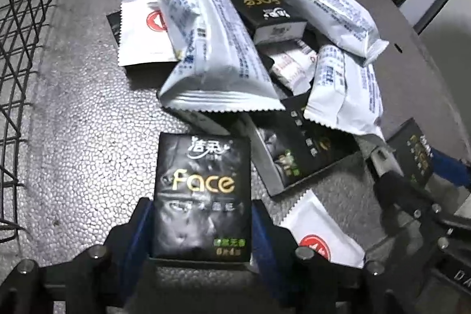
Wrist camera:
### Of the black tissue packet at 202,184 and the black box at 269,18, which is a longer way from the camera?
the black box

